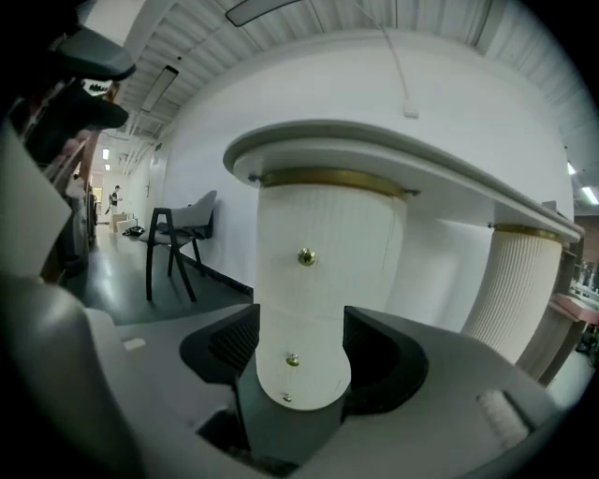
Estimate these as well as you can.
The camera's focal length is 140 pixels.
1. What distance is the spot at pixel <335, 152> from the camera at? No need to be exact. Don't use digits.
Fifteen centimetres
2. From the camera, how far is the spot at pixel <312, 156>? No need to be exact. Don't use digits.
Seventeen centimetres
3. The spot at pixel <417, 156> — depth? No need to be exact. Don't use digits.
Thirteen centimetres
